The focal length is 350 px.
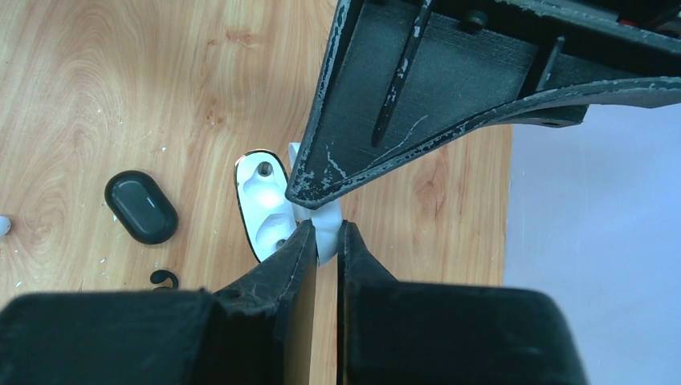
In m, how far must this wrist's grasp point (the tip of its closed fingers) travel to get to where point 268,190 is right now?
0.029

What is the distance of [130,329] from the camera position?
3.2 cm

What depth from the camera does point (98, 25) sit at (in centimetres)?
29.6

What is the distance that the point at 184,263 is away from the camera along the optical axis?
1.028 ft

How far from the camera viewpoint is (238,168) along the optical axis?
142mm

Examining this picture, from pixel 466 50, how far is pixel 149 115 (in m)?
0.294

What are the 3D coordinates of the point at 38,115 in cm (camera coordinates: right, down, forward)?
(-23.9, -6.1, 27.3)

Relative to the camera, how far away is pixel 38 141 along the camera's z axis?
272mm

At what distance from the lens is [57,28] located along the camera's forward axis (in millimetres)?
283

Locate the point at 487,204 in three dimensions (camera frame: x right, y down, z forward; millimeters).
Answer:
(219, 21, 498)

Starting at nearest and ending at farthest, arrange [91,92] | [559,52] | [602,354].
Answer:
[559,52] < [91,92] < [602,354]

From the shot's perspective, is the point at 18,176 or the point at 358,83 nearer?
the point at 358,83

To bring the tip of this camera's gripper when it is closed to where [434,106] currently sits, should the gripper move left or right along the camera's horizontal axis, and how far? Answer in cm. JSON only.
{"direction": "right", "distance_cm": 3.6}

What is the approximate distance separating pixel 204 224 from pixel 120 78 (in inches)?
5.87

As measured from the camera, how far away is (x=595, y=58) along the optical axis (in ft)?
0.314

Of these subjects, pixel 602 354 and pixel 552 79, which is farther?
pixel 602 354

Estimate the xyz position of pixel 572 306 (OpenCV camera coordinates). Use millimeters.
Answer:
(287, 141, 414)

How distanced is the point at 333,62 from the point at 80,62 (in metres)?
0.290

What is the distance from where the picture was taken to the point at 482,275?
48.3cm

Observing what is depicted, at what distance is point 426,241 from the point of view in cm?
44.1

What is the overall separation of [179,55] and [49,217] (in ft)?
0.582

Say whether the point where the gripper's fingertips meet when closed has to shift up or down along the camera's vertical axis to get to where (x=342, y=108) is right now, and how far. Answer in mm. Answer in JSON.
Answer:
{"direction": "up", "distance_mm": 45}

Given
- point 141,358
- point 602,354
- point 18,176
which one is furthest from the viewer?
point 602,354

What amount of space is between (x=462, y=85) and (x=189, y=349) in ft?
0.329

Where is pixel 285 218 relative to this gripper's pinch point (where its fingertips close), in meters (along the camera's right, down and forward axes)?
(-0.015, -0.006, -0.006)

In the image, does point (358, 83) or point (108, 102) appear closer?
point (358, 83)

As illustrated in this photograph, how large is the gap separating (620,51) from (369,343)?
10.4cm
